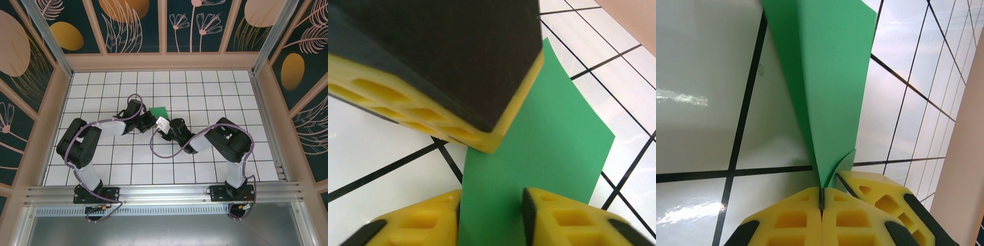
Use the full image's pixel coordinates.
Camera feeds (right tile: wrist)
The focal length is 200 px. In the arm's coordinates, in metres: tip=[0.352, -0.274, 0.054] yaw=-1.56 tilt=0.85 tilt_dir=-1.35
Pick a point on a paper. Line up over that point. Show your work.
Paper: at (830, 77)
Going straight down, the gripper lands at: (767, 166)
Gap right in the picture ≈ 0.044 m
Gap up in the picture ≈ 0.051 m
Picture right, in the arm's axes = (cos(yaw), sin(yaw)) = (cos(-1.56), sin(-1.56)) = (0.011, -1.000)
Picture up, in the arm's axes = (-sin(yaw), cos(yaw)) = (1.000, 0.011)
Move = gap right * picture right + gap up * picture up = 0.044 * (0.011, -1.000) + 0.051 * (1.000, 0.011) = (0.051, -0.043) m
Goal = tip + move = (0.352, -0.274) + (0.051, -0.043) = (0.403, -0.317) m
Distance to move = sqrt(0.051^2 + (-0.043)^2) = 0.067 m
Lined up to begin with (within 0.02 m)? 0.067 >= 0.02, so no
